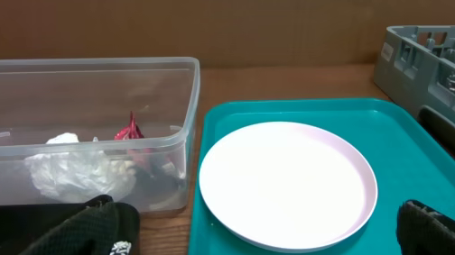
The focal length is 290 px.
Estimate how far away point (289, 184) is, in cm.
32.0
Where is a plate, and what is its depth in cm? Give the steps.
Position in the image: (289, 191)
Edge pixels: (198, 179), (377, 194)
Size in pixels = √((377 − 198)² + (194 − 179)²) = 180 px
Physical size ≈ 18.0 cm
Depth = focal length × physical size / size in pixels = 290 × 18.0 / 180 = 29.0 cm
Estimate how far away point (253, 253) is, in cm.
25.5
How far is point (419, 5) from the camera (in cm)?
59.1
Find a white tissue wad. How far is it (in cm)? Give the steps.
Position in the image: (74, 176)
Edge pixels: (32, 179), (133, 174)
Size in pixels = √((133 − 32)² + (179 − 174)²) = 101 px
Physical size ≈ 8.1 cm
Depth = focal length × physical size / size in pixels = 290 × 8.1 / 101 = 23.3 cm
